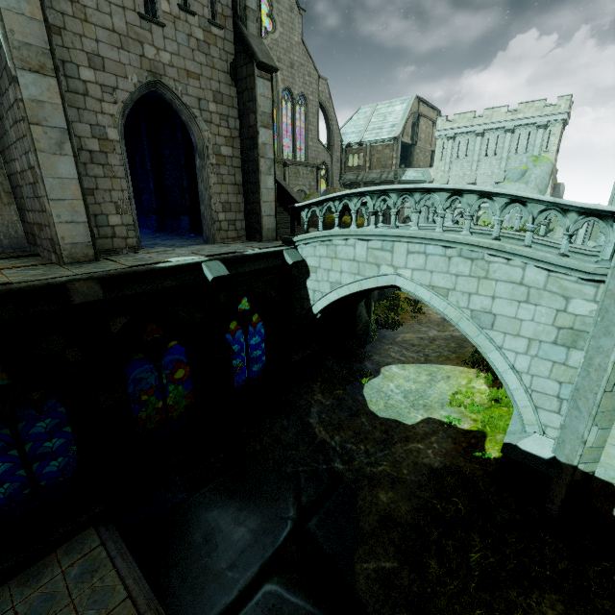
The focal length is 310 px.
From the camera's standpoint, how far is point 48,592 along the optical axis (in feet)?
21.1

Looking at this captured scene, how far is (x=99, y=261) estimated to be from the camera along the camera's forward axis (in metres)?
8.20

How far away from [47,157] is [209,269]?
14.1 ft

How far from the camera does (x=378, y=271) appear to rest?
954 cm

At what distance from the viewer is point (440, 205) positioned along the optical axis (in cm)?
808

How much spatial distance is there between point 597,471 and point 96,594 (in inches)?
438

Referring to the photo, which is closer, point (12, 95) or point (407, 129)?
point (12, 95)

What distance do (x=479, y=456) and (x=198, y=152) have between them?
1367 centimetres

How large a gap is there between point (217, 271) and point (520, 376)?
27.4 feet

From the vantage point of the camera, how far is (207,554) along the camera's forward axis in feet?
24.2

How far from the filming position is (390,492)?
347 inches

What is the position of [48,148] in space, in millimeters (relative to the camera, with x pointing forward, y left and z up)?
(7047, 5935, 3645)

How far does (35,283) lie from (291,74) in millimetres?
35636

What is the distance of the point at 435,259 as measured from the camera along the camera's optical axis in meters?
8.31

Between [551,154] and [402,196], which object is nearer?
[402,196]

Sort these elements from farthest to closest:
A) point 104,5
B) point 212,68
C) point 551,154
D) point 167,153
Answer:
point 551,154
point 167,153
point 212,68
point 104,5

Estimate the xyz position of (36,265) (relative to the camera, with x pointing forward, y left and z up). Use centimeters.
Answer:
(767, 675, 104)

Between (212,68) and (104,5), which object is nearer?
(104,5)

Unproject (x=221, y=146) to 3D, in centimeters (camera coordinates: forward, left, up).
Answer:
(1137, 318, 595)

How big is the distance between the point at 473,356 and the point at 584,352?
8.95 m

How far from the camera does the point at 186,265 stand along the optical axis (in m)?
8.23

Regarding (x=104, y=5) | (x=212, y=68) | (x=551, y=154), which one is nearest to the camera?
(x=104, y=5)

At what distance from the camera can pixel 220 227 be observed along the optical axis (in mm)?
12039
